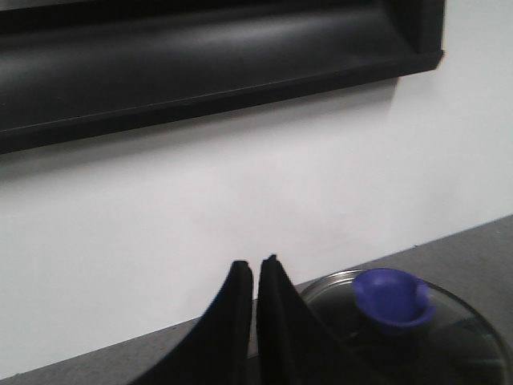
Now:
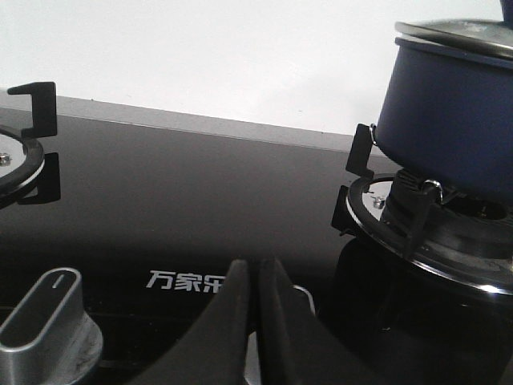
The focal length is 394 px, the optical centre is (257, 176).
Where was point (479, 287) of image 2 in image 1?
out of view
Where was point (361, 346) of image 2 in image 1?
out of view
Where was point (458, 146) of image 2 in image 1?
out of view
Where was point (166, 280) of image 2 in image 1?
out of view
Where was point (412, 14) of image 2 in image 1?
[298, 179]
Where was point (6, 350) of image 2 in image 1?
out of view
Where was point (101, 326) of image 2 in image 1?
out of view
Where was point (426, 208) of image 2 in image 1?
out of view
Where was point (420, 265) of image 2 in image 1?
out of view
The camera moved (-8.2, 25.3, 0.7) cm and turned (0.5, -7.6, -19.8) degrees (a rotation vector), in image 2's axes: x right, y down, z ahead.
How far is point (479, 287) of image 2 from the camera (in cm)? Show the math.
Match in image 1: out of view, so can't triangulate
Depth by eye: about 26.6 cm
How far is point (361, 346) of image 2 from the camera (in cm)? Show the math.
Match in image 1: out of view, so can't triangulate
Depth by eye: about 21.0 cm
